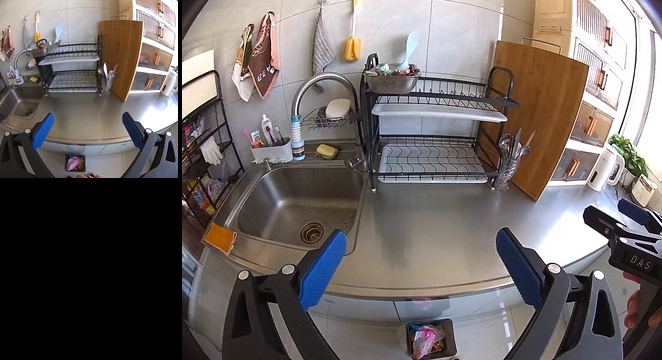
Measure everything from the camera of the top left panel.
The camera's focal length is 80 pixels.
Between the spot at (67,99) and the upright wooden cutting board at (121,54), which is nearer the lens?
the upright wooden cutting board at (121,54)

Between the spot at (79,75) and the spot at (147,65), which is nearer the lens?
the spot at (147,65)

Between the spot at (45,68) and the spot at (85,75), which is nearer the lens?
the spot at (45,68)

